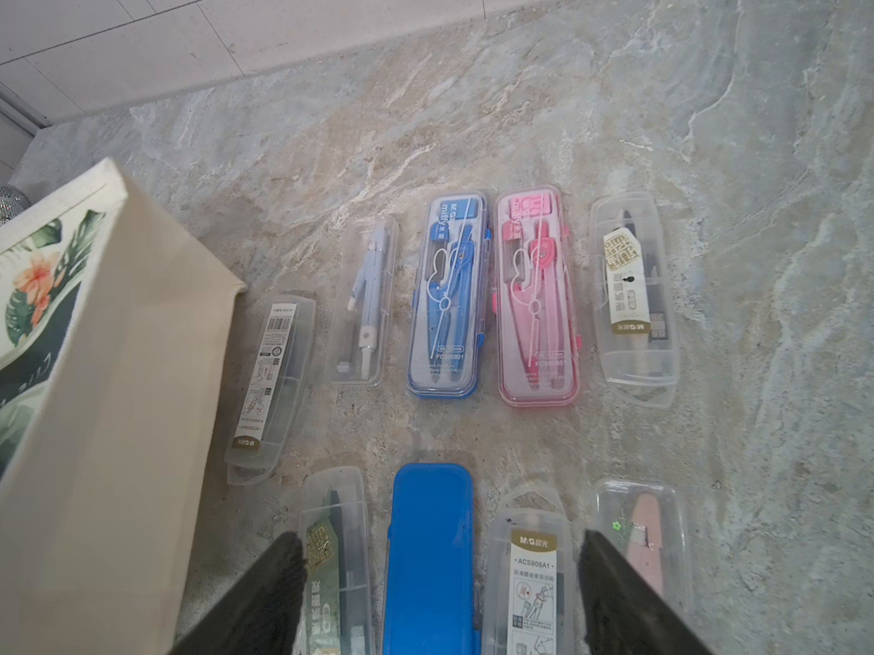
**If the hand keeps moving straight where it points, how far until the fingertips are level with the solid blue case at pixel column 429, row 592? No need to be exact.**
About 75 mm.

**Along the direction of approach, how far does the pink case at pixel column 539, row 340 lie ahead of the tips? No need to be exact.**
About 167 mm.

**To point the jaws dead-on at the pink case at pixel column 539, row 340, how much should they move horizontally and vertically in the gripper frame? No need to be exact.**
Right 67 mm / down 42 mm.

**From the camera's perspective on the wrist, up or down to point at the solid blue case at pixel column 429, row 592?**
Down.

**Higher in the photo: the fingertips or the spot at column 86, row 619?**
The fingertips.

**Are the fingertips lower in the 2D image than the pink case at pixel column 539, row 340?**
Yes.

